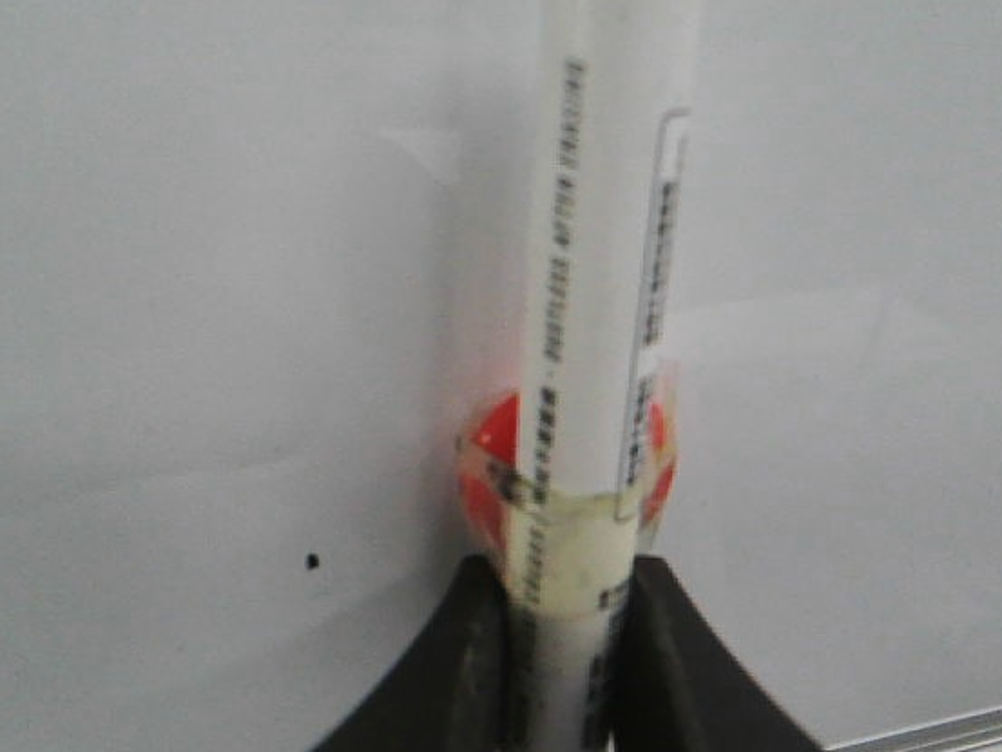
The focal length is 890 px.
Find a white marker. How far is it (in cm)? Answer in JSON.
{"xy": [620, 24], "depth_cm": 8.0}
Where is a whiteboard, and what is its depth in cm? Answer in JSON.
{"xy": [258, 185], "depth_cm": 9.9}
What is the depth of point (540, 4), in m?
0.100
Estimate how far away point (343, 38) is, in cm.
9.5
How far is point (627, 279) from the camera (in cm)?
8.9
